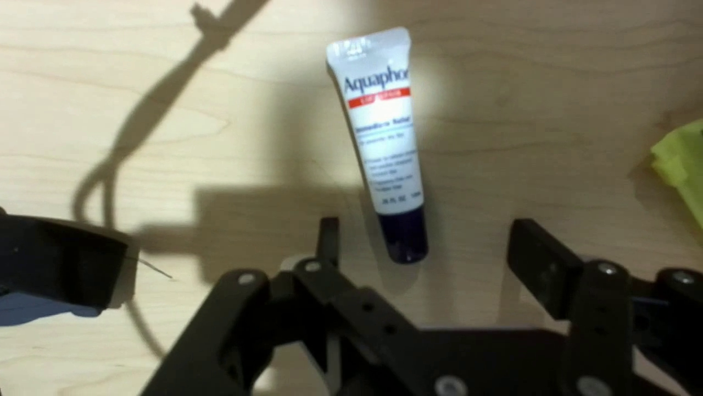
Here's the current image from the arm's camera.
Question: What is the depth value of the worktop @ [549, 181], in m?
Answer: 0.160 m.

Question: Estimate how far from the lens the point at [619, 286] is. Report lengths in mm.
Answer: 112 mm.

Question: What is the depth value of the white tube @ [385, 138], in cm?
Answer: 14.3 cm.

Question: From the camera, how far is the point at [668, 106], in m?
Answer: 0.149 m.

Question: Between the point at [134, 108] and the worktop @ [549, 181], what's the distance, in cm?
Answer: 16.8 cm.

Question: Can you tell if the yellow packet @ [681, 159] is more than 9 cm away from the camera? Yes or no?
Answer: Yes.

